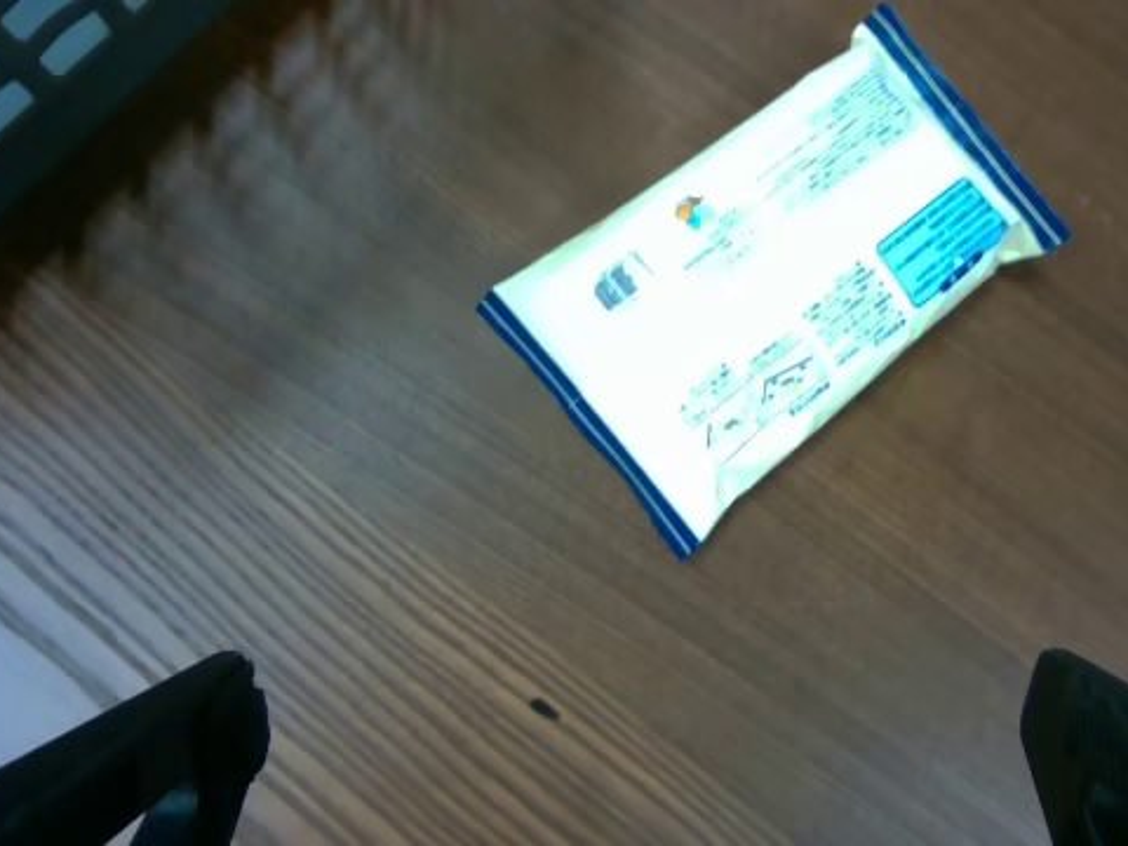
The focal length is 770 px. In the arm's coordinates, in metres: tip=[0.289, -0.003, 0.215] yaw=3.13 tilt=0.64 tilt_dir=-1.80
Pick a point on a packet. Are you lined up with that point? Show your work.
Packet: pixel (720, 313)
Spot straight below the gripper: (553, 597)
Error right in the picture ≈ 0.067 m
Error up in the picture ≈ 0.120 m
Picture right, in the arm's axes = (cos(yaw), sin(yaw)) = (cos(3.13), sin(3.13)) = (-1.000, 0.012)
Picture up, in the arm's axes = (-sin(yaw), cos(yaw)) = (-0.012, -1.000)
Move = error right * picture right + error up * picture up = 0.067 * (-1.000, 0.012) + 0.120 * (-0.012, -1.000) = (-0.068, -0.119) m
New position = tip + move = (0.289, -0.003) + (-0.068, -0.119) = (0.221, -0.122) m
Distance to move = sqrt((-0.068)^2 + (-0.119)^2) = 0.137 m
Lined up (within 0.02 m)? 0.137 >= 0.02, so no
